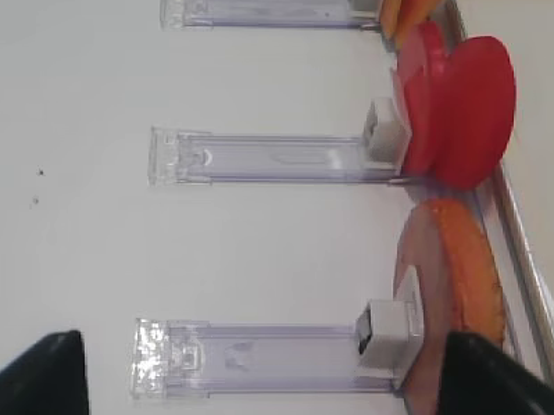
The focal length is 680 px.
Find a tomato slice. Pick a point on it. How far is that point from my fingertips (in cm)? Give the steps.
Where the fingertips would meet: pixel (265, 357), depth: about 12.1 cm
Tomato slice: pixel (478, 92), depth: about 34.9 cm
Forward = object depth - fingertip depth = 34.9 - 12.1 = 22.8 cm
Right of the fingertips: about 11.1 cm
Down from the fingertips: about -8.3 cm
Distance = sqrt(forward^2 + right^2 + down^2) = sqrt(22.8^2 + 11.1^2 + (-8.3)^2) = 26.7 cm
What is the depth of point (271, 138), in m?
0.41
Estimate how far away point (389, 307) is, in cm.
30.1
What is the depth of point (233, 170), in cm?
39.9
